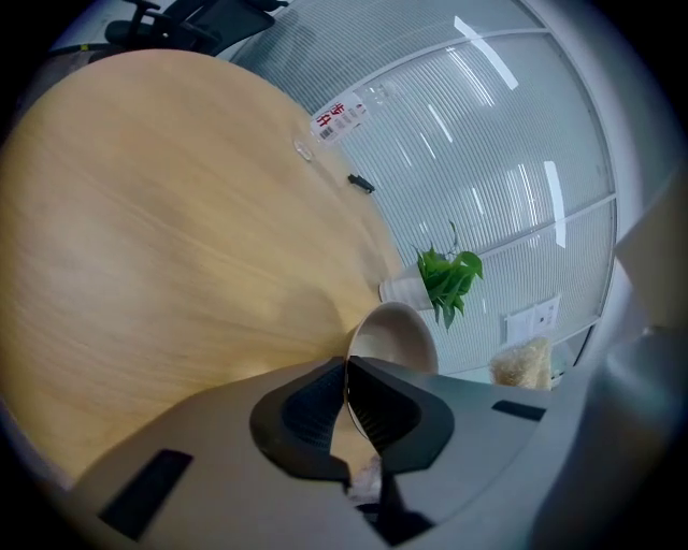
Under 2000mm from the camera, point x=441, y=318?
Yes.

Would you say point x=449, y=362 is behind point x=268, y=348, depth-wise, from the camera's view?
Yes.

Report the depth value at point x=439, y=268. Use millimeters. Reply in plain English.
Relative to the camera, point x=439, y=268 sits at a depth of 270mm.

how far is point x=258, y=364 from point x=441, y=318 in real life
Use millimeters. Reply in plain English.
The segment joining point x=441, y=318 and point x=258, y=364 has a length of 1132mm.

